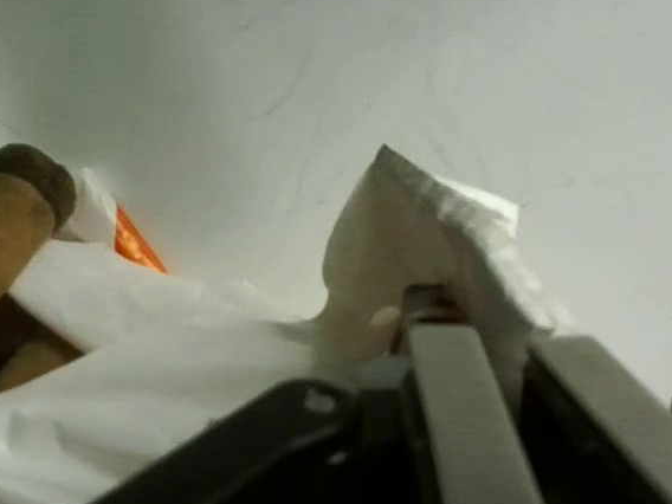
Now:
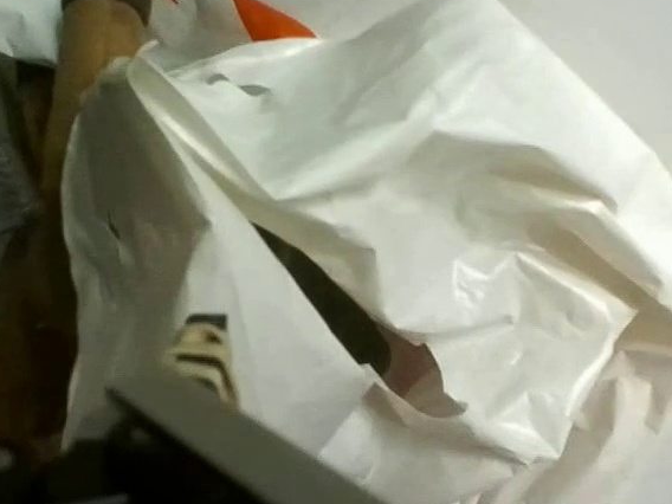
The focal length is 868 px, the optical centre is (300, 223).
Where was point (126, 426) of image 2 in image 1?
on the gripper
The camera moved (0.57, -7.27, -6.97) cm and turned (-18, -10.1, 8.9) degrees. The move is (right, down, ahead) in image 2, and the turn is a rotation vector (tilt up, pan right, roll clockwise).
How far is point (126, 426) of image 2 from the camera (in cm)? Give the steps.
Match in image 1: it moves with the camera, so can't triangulate
Depth by eye: about 11.3 cm
